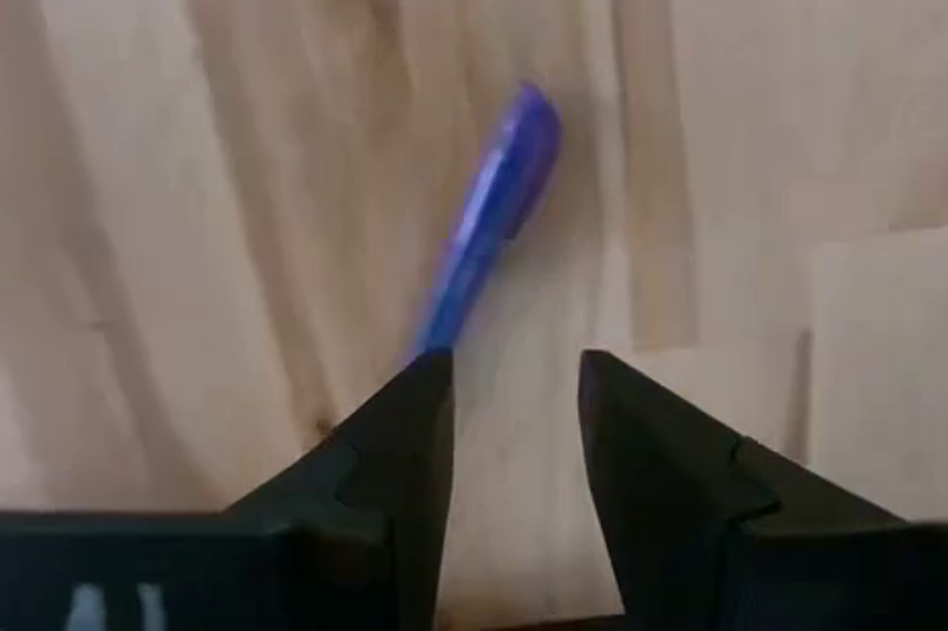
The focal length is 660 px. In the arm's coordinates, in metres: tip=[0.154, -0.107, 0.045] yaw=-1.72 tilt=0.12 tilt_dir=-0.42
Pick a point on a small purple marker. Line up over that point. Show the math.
Small purple marker: pixel (491, 213)
Going straight down, the gripper lands at: (503, 296)
Gap right in the image ≈ -0.003 m
Gap up in the image ≈ 0.021 m
Image right, in the arm's axes = (cos(yaw), sin(yaw)) = (cos(-1.72), sin(-1.72)) = (-0.149, -0.989)
Image up, in the arm's axes = (-sin(yaw), cos(yaw)) = (0.989, -0.149)
Move = gap right × image right + gap up × image up = -0.003 × (-0.149, -0.989) + 0.021 × (0.989, -0.149) = (0.021, 0.000) m
New position = tip + move = (0.154, -0.107) + (0.021, 0.000) = (0.175, -0.107) m
Length of the move = √(0.021² + 0.000²) = 0.021 m
Already lined up (within 0.02 m)? 0.021 ≥ 0.02, so no
